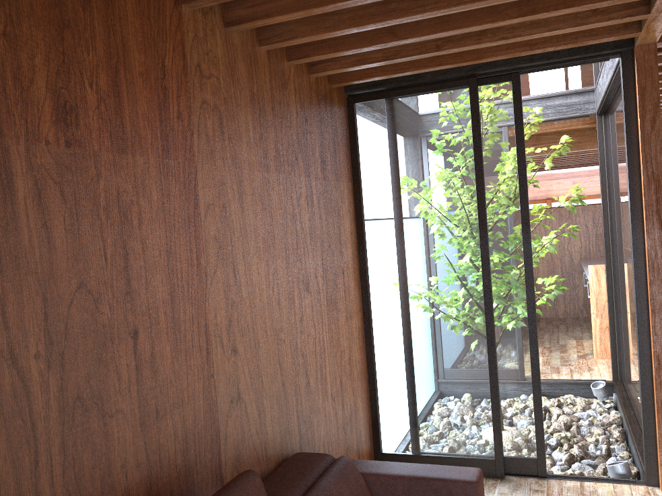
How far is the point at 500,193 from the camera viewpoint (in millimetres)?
3360

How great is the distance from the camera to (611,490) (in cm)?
314

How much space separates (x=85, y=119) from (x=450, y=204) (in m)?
2.27

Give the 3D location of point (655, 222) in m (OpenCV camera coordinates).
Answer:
(1.65, -0.13, 3.02)

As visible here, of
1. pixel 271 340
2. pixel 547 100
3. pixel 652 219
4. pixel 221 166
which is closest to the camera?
pixel 221 166

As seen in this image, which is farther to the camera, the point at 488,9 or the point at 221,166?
the point at 488,9

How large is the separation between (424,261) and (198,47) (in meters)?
1.89

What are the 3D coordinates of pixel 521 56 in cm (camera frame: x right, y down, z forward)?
(102, -103, 320)

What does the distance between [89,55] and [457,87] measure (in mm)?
2261

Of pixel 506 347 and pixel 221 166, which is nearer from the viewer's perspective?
pixel 221 166

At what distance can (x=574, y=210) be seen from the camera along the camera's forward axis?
146 inches

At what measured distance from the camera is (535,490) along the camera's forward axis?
321cm

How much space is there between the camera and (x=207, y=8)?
217 cm

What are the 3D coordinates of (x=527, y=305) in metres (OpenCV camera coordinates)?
(1.10, 0.32, 3.33)

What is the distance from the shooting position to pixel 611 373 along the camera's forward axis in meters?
5.32

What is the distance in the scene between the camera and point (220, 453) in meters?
2.06

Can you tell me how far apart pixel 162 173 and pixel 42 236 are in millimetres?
515

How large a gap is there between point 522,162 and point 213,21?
73.9 inches

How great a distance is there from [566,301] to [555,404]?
3.72 m

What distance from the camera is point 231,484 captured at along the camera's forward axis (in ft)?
5.86

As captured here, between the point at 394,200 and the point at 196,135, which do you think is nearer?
the point at 196,135

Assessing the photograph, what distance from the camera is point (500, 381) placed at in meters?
3.42

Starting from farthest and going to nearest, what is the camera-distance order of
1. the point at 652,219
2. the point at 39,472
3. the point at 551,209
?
1. the point at 551,209
2. the point at 652,219
3. the point at 39,472
